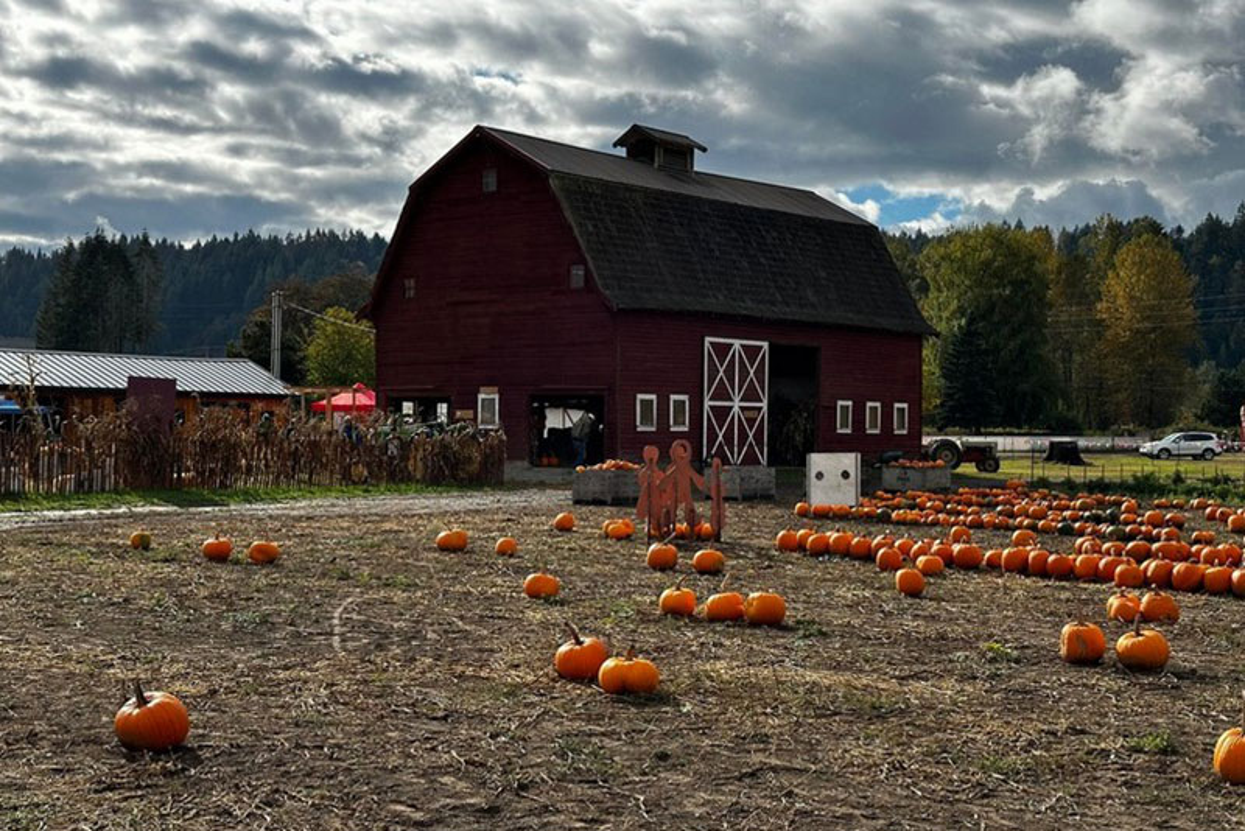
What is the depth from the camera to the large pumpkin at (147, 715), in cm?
574.6
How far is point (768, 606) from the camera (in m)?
9.539
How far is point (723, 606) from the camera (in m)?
9.672
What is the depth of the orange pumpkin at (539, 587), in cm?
1091.4
